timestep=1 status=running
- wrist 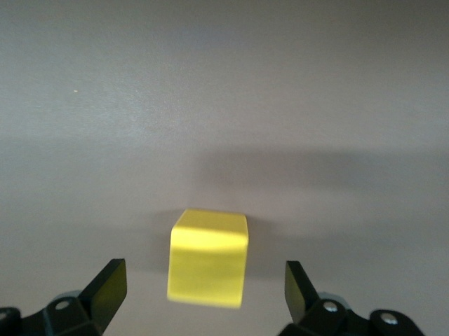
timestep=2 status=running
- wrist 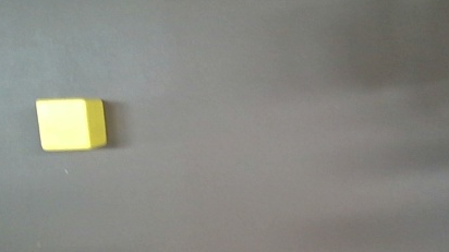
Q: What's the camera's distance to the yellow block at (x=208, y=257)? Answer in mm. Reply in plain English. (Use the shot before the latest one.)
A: Roughly 169 millimetres from the viewpoint.
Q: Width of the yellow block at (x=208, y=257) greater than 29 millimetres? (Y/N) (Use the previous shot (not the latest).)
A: Y
